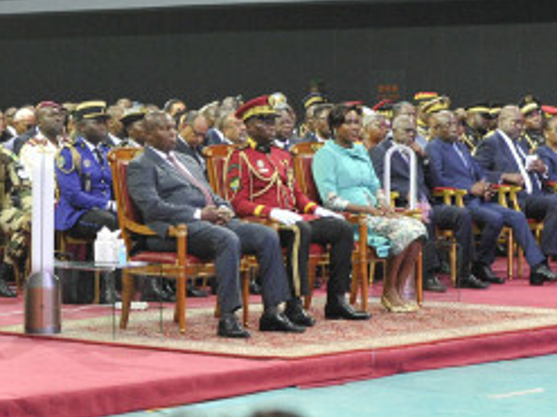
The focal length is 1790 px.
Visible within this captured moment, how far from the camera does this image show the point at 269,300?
10.3 metres

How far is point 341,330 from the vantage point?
408 inches

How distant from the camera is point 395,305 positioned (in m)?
11.4

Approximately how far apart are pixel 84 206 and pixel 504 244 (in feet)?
14.6

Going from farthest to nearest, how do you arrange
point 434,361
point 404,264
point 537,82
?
point 537,82
point 404,264
point 434,361

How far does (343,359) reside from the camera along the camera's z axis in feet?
30.2

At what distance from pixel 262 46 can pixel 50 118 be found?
43.1ft

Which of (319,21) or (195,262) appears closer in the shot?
(195,262)

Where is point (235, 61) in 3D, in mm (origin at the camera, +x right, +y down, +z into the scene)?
(-629, -2156, 26288)

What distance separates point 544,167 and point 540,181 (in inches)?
11.3

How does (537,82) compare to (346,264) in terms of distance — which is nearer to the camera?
(346,264)

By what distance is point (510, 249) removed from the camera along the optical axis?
13.8 meters

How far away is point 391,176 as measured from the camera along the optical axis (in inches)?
501

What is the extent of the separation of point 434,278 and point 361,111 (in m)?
1.90

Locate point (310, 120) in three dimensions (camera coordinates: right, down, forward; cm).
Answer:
(27, -77, 1563)

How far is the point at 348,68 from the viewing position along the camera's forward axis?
83.1ft

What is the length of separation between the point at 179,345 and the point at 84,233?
2980 mm

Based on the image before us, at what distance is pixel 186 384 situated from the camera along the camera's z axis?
843 centimetres

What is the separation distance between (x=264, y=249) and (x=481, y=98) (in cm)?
1501

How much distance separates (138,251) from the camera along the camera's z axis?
10534 millimetres

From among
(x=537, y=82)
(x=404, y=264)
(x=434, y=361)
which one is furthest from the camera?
(x=537, y=82)

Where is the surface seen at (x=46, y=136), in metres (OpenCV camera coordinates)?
(-1.74, -0.54, 13.31)

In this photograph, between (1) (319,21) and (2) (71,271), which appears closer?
(2) (71,271)
